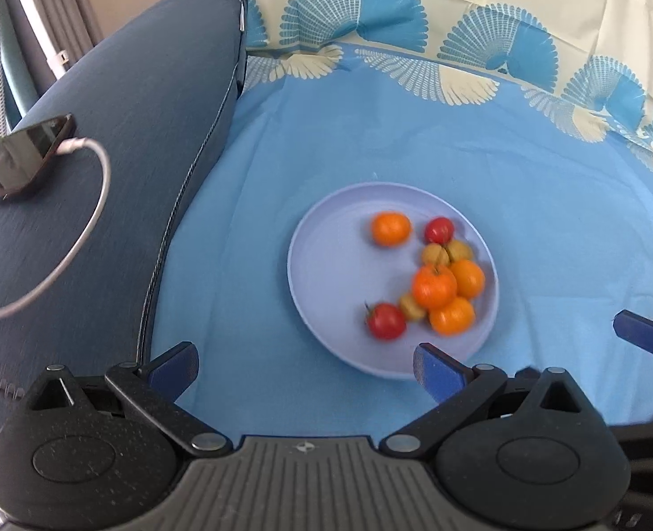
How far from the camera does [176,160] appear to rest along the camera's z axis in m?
0.294

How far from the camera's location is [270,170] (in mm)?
361

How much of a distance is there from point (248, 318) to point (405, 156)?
0.271m

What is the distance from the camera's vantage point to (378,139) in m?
0.402

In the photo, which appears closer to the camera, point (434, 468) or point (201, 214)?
point (434, 468)

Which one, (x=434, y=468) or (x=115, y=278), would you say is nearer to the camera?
(x=434, y=468)

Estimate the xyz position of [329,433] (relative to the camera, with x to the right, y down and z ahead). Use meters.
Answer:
(0.004, 0.132, 0.236)

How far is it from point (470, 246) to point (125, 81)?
14.90 inches

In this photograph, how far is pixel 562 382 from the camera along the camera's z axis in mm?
76

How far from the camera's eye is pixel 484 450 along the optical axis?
0.177ft

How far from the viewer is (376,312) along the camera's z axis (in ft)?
0.857

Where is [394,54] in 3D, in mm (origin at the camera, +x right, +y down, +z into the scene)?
(124, -372, 490)

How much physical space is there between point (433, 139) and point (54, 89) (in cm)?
46.6

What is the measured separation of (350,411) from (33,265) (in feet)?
0.826

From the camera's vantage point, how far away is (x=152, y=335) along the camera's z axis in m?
0.232

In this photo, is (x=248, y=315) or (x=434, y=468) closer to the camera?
(x=434, y=468)

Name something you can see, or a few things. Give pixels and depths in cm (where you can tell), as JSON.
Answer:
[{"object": "phone", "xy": [10, 160]}, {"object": "fan-patterned cloth", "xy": [450, 35], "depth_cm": 45.2}, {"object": "dark blue cushion", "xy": [143, 168], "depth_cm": 24.0}, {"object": "pale lilac plate", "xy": [330, 262], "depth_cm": 30.1}]

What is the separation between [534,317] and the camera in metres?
0.289
